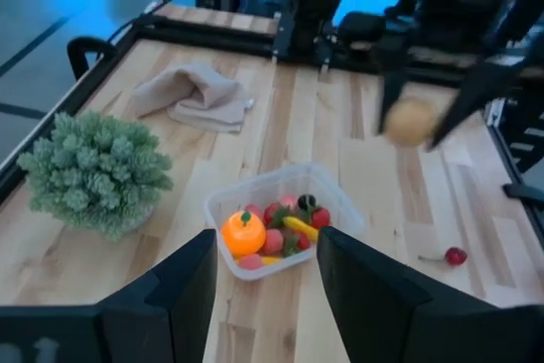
Prompt: Cropping steadily from the right border, which object starts losing pixels first: the strawberry located at (320, 217) or the red cherry located at (455, 257)? Format: JSON
Response: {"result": "the red cherry"}

Prompt: If you cut out the strawberry located at (320, 217) and the red cherry located at (455, 257) and pasted them in a row keeping their left-to-right order, which would be leftmost, the red cherry located at (455, 257) or the strawberry located at (320, 217)? Format: JSON
Response: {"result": "the strawberry"}

